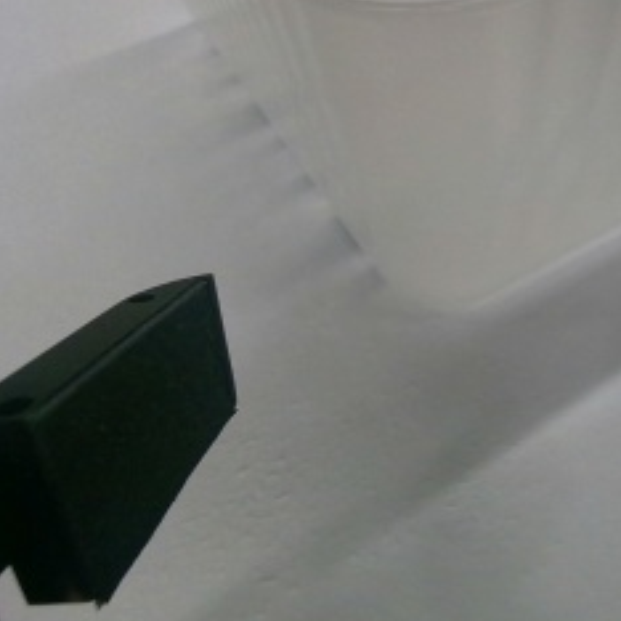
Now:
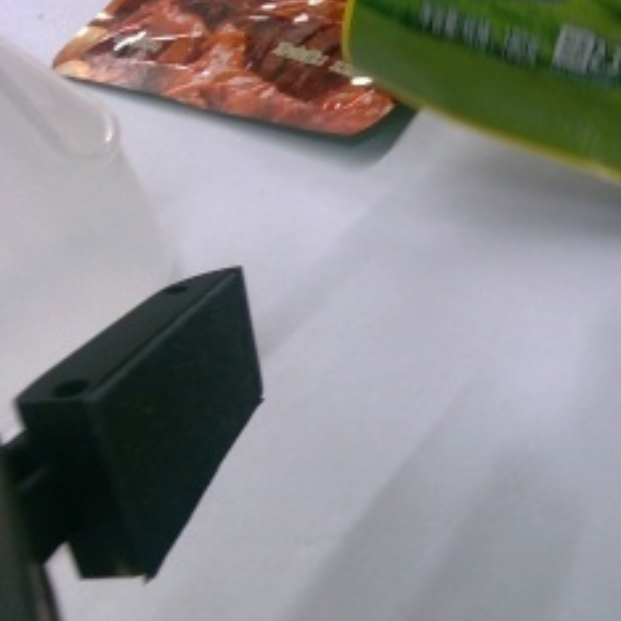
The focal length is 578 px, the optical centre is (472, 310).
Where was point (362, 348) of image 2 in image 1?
out of view
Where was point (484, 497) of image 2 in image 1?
out of view
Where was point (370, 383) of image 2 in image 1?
out of view
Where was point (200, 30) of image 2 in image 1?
out of view
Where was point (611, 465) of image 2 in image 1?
out of view
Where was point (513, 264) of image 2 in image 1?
out of view
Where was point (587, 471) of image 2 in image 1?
out of view
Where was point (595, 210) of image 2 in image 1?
out of view
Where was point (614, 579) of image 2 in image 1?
out of view
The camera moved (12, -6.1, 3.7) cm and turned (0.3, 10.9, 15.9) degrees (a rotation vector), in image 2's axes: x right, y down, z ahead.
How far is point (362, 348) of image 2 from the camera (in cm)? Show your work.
Match in image 1: out of view, so can't triangulate
Depth by eye ~ 16.2 cm
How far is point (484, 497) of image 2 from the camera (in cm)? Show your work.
Match in image 1: out of view, so can't triangulate
Depth by eye ~ 13.7 cm
